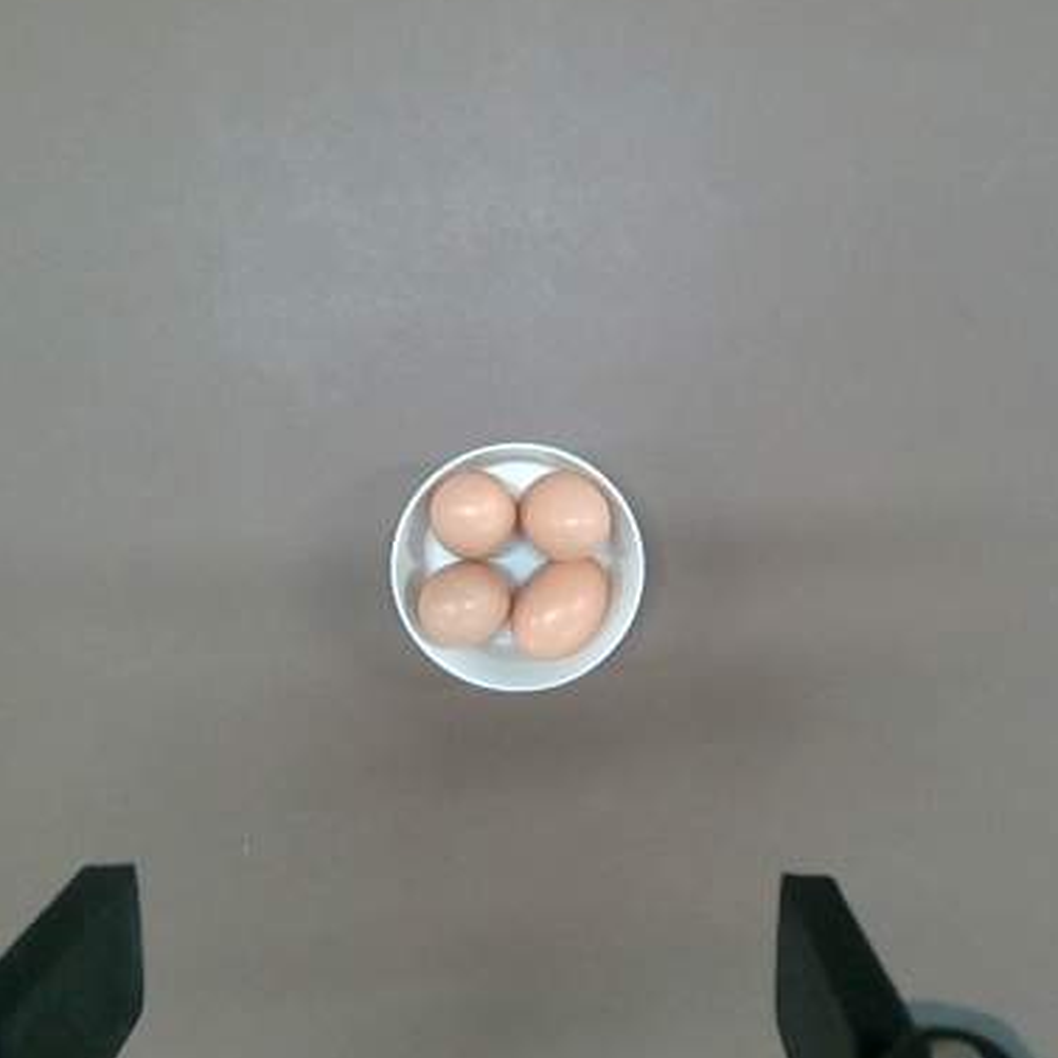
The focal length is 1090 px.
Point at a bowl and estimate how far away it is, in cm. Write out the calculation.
Location: (492, 666)
Edges: (391, 568), (644, 568)
Apparent size = 644 - 391 = 253 px
True size ≈ 12.2 cm
Depth = focal length * true size / apparent size = 1090 * 12.2 / 253 = 52.6 cm
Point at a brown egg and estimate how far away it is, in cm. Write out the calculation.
Location: (562, 607)
Edges: (562, 562), (562, 655)
Apparent size = 655 - 562 = 93 px
True size ≈ 4.4 cm
Depth = focal length * true size / apparent size = 1090 * 4.4 / 93 = 51.6 cm
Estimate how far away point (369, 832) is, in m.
0.57
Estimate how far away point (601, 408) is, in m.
0.55
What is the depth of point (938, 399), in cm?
55.4
